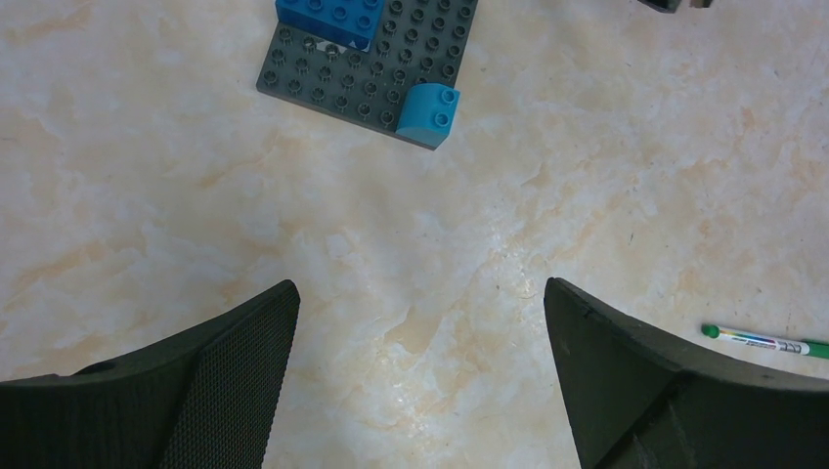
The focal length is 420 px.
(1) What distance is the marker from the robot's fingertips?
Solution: ~15.7 in.
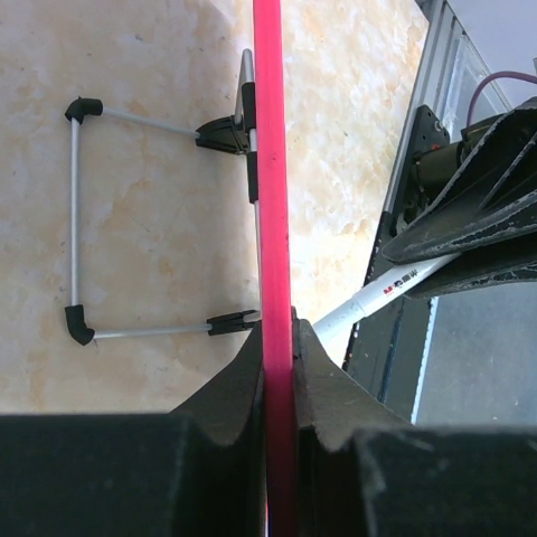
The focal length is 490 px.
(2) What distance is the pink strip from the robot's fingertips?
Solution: ~2.4 in.
